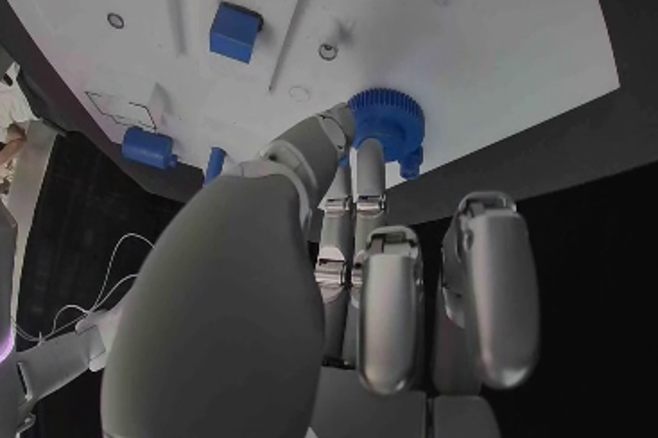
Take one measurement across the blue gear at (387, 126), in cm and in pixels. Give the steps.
True span ≈ 4.4 cm
Edge pixels: (387, 90), (387, 162)
Apparent span = 162 - 90 = 72 px
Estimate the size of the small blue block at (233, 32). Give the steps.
True span ≈ 2.0 cm
Edge pixels: (226, 56), (241, 10)
Apparent span = √((241 - 226)² + (56 - 10)²) = 48 px
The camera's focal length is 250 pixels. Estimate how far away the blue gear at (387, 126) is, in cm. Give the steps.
Distance from the camera = focal length · true span / apparent span = 250 · 4.4 / 72 = 15.3 cm
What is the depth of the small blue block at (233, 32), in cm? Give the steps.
Distance from the camera = focal length · true span / apparent span = 250 · 2.0 / 48 = 10.4 cm
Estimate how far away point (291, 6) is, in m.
0.094
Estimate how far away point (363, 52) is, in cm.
11.8
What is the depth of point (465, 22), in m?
0.082
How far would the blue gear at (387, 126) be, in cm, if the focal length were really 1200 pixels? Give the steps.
Distance from the camera = focal length · true span / apparent span = 1200 · 4.4 / 72 = 73.3 cm
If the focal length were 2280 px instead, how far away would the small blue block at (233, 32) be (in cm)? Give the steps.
Distance from the camera = focal length · true span / apparent span = 2280 · 2.0 / 48 = 95.0 cm
